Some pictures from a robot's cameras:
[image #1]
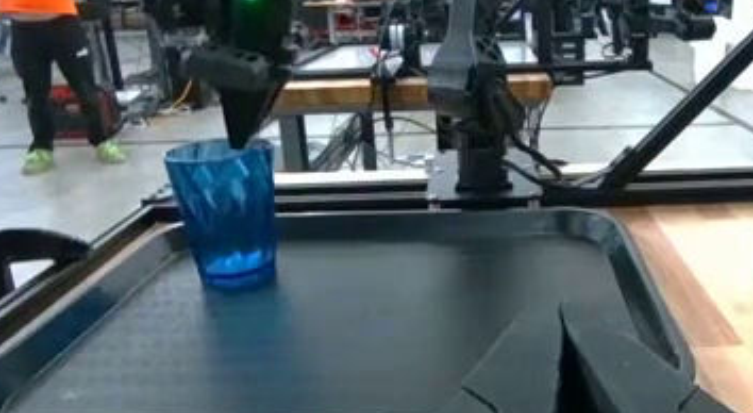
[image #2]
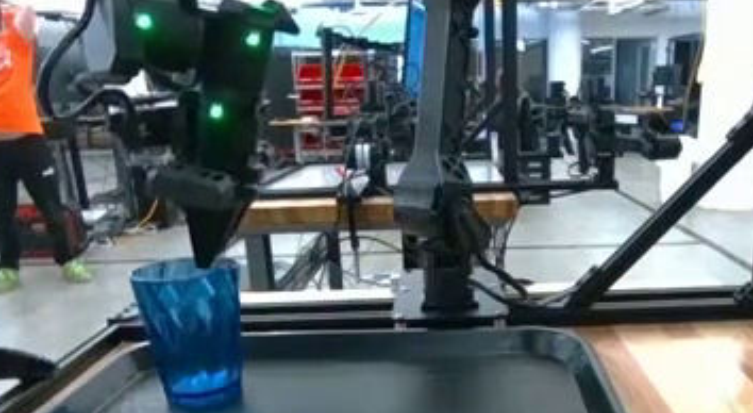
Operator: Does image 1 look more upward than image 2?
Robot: no
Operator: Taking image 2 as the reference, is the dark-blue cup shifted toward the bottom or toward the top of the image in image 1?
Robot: toward the top
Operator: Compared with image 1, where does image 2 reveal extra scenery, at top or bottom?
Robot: top
